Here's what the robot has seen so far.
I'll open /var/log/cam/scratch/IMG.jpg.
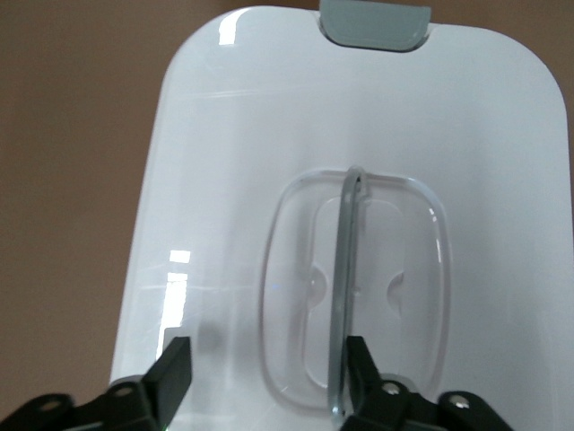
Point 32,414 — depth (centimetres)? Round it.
10
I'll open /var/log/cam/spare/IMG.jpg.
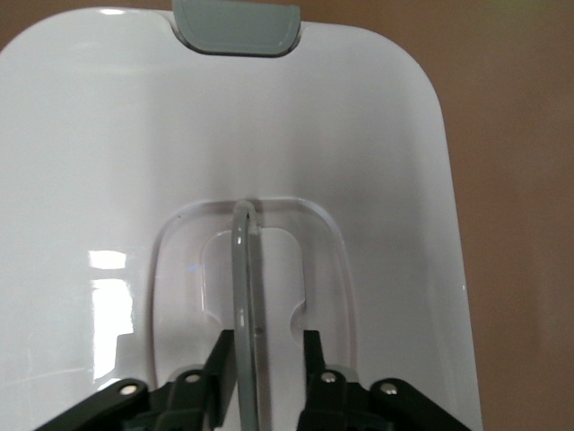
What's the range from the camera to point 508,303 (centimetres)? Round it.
37
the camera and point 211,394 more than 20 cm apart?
No.
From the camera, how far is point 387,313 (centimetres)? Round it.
21
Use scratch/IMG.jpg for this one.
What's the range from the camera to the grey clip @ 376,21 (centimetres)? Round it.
23
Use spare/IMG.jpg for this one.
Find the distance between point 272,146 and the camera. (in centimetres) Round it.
21
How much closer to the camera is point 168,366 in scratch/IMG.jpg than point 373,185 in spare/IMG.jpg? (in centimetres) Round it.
9
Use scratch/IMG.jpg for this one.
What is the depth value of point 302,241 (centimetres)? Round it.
21
